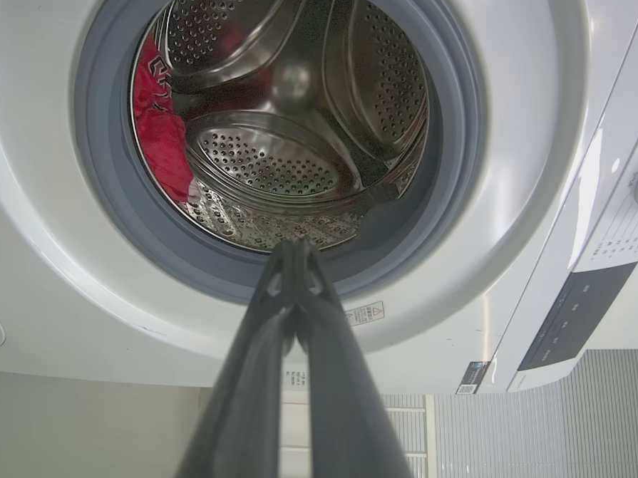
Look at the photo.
Is the surface at 52,29 in front of the surface at 539,216, as seen from the camera? Write 1 for yes and 0 for no. 1
camera-to-surface at 59,473 minus camera-to-surface at 447,46? Answer in a sentence. Depth difference is 17 inches.
The surface at 322,157 and the surface at 251,256: which one is nearer to the camera? Answer in a sentence. The surface at 251,256 sits closer.
what is distance between the surface at 539,216 and the surface at 322,157
Answer in a sentence. It's about 18 inches.
